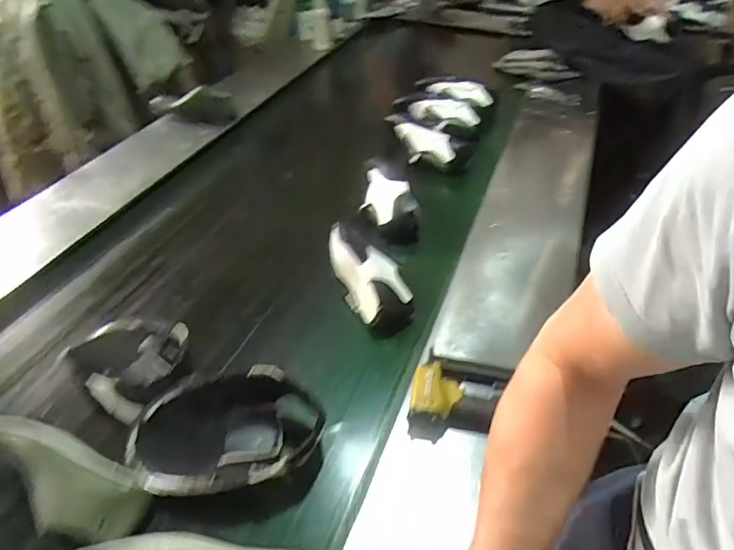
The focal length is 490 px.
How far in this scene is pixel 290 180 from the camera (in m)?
1.660

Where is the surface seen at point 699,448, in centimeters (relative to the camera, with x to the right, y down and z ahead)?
(22.0, 11.5, 32.4)

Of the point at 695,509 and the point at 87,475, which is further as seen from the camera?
the point at 87,475

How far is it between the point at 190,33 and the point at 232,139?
91.8cm

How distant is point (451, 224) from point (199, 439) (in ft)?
3.081

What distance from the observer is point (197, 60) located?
2204 millimetres

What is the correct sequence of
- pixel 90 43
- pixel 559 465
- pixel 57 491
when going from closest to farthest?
pixel 559 465 < pixel 57 491 < pixel 90 43

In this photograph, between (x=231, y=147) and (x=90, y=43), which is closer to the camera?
(x=231, y=147)

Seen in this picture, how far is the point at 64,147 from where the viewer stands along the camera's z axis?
6.507 feet

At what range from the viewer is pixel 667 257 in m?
0.264

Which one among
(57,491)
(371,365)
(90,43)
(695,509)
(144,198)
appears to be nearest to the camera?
(695,509)

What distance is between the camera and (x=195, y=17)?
1976 millimetres

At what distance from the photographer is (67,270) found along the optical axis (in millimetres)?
1014

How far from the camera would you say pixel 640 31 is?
170.6 cm

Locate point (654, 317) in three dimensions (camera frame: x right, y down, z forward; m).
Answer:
(0.165, 0.024, 0.281)

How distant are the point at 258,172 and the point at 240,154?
8.8 centimetres

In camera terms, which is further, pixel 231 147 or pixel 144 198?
pixel 231 147

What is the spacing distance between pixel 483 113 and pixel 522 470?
1.363m

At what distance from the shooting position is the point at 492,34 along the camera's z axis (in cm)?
244.8

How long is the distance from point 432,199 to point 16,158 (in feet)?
5.879

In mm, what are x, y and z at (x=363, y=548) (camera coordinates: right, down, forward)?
(-5, 345, 618)

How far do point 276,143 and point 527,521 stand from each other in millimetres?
1420

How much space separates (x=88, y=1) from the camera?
1710mm
